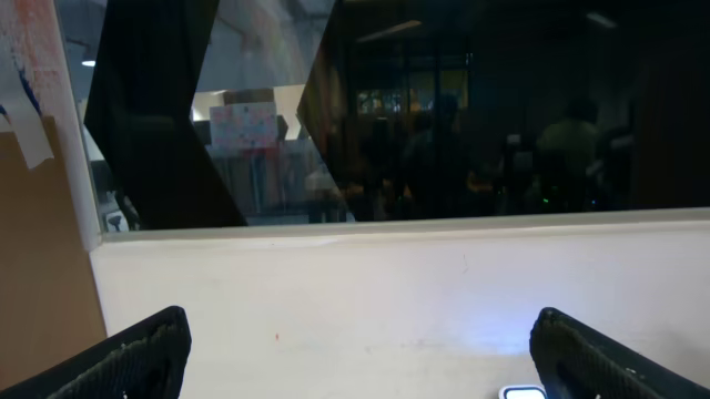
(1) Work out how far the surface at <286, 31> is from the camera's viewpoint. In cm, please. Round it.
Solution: around 63 centimetres
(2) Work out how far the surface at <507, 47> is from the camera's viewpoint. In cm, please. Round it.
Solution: around 61 centimetres
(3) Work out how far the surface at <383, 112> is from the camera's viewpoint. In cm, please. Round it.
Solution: around 64 centimetres
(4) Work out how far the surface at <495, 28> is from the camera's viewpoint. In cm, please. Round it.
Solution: around 60 centimetres
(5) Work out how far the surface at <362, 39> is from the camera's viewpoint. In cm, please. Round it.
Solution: around 62 centimetres
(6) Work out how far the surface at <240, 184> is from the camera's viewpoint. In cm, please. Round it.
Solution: around 69 centimetres
